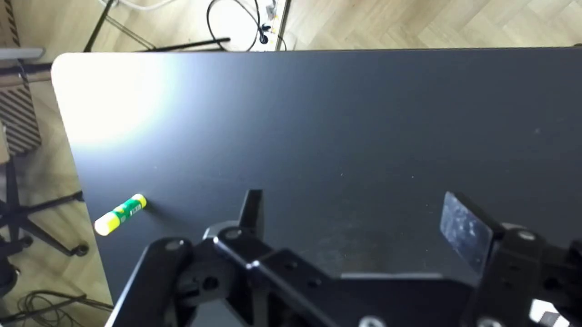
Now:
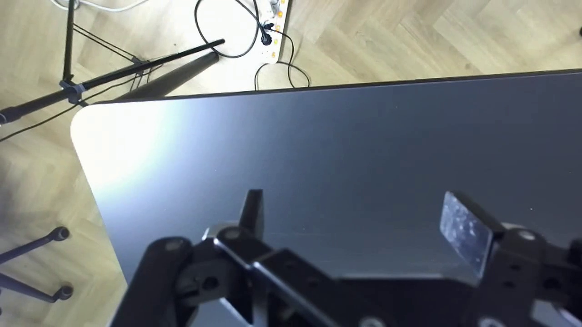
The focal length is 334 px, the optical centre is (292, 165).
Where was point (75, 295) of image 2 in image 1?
[89, 254]
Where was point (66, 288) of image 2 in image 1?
[83, 246]
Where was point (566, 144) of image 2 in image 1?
[432, 118]
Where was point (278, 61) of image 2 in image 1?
hidden
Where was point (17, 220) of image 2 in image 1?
[51, 179]
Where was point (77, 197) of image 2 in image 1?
hidden
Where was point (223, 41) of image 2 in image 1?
[229, 39]
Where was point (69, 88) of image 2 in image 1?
hidden
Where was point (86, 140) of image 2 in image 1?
[60, 82]
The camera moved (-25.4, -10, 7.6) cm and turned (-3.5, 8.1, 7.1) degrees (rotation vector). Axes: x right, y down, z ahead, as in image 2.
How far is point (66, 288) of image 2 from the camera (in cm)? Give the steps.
In image 1: (83, 246)
Lens distortion: small
Without the rotation = (83, 246) rotated by (3.5, -8.1, -7.1) degrees = (27, 262)
Disparity in x = 27 - 66 = -39 px
Pixels from centre = 27 - 292 = -265 px
Depth = (focal length * move right - pixels from centre * move ahead) / disparity = (334 * (-25.4) - (-265) * 7.6) / (-39) = (-8483.6 - (-2014)) / (-39) = -6469.6 / (-39) = 165.9 cm
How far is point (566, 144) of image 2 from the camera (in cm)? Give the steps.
In image 1: (432, 118)
Lens distortion: small
Without the rotation = (432, 118) rotated by (3.5, -8.1, -7.1) degrees = (373, 86)
Disparity in x = 373 - 566 = -193 px
Pixels from centre = 373 - 292 = 81 px
Depth = (focal length * move right - pixels from centre * move ahead) / disparity = (334 * (-25.4) - 81 * 7.6) / (-193) = (-8483.6 - 615.6) / (-193) = -9099.2 / (-193) = 47.1 cm
